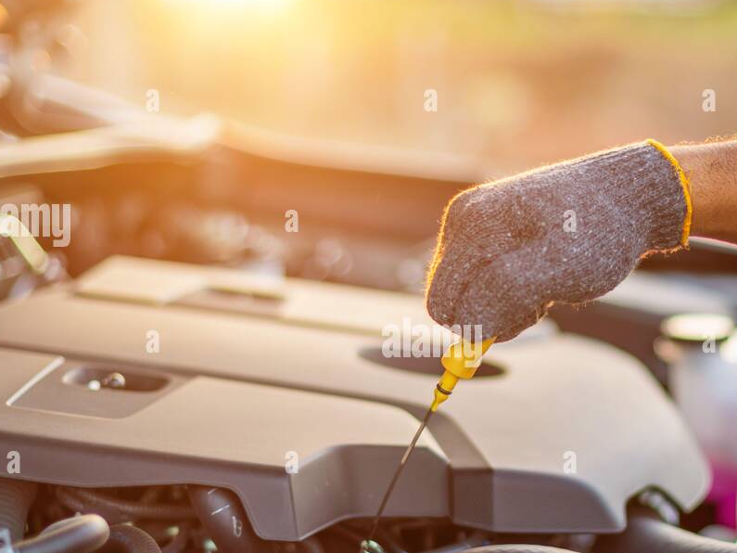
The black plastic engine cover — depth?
about 101.8 centimetres

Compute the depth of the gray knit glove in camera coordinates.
about 90.0 centimetres

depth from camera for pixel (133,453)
about 93.6 centimetres

